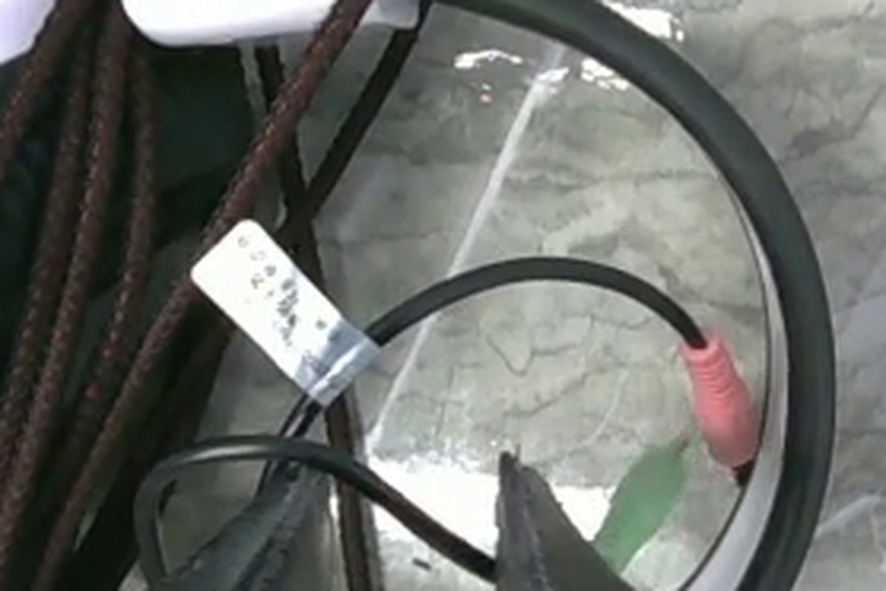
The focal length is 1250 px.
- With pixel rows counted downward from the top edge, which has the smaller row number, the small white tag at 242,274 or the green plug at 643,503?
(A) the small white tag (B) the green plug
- (A) the small white tag
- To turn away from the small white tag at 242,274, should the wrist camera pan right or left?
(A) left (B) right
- (B) right
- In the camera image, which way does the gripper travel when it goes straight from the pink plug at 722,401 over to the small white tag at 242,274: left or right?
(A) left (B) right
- (A) left
